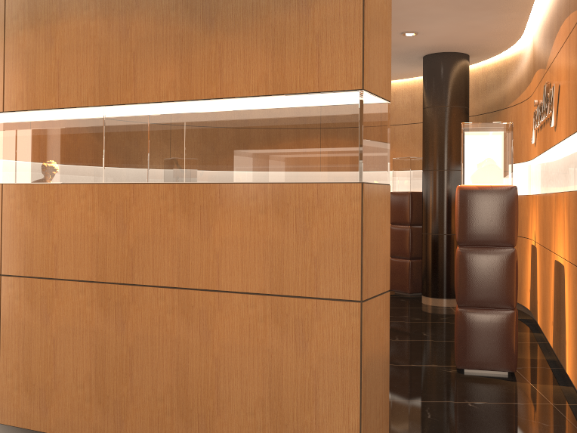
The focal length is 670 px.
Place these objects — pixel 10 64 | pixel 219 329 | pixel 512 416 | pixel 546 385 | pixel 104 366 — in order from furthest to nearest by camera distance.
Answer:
pixel 546 385 > pixel 512 416 > pixel 10 64 > pixel 104 366 > pixel 219 329

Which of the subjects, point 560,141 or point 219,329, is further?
point 560,141

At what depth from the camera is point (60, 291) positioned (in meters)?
3.64

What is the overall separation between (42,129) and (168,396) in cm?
159

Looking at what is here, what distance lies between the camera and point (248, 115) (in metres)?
3.13

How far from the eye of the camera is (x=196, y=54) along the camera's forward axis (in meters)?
3.25

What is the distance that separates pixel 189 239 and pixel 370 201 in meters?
0.92

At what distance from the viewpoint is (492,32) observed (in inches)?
297

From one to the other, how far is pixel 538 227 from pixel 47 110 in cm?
516

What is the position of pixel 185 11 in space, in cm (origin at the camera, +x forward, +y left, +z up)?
(327, 51, 101)

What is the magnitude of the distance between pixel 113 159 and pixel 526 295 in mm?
5998

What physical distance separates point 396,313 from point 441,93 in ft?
9.51

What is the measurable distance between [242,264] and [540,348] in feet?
13.6

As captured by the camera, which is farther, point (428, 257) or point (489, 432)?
point (428, 257)

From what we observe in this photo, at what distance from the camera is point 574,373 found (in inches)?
182

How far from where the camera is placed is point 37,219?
371cm

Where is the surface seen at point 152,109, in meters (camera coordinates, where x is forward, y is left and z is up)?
(3.37, 0.69, 0.54)

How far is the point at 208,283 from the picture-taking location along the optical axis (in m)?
3.24

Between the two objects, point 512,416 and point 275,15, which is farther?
point 512,416

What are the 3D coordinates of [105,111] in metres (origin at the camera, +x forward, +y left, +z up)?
(3.50, 0.95, 0.55)

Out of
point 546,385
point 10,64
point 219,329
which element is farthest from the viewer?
point 546,385

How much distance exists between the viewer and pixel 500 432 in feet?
13.1

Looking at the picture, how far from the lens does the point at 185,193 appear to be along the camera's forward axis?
3288 millimetres
